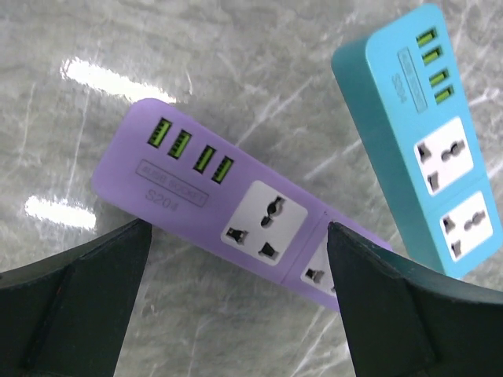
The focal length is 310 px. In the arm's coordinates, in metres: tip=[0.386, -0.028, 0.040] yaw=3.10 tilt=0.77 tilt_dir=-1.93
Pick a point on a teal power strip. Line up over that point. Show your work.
Teal power strip: at (397, 75)
Where the gripper would land: (238, 226)
Gap right in the image ≈ 0.079 m
Gap up in the image ≈ 0.075 m
Image right, in the arm's axes = (cos(yaw), sin(yaw)) = (cos(3.10), sin(3.10)) = (-0.999, 0.042)
Image up, in the arm's axes = (-sin(yaw), cos(yaw)) = (-0.042, -0.999)
Move = gap right × image right + gap up × image up = 0.079 × (-0.999, 0.042) + 0.075 × (-0.042, -0.999) = (-0.082, -0.072) m
Goal = tip + move = (0.386, -0.028) + (-0.082, -0.072) = (0.304, -0.100) m
Length of the move = √((-0.082)² + (-0.072)²) = 0.109 m
Lined up before the move (within 0.02 m)? 0.109 ≥ 0.02, so no
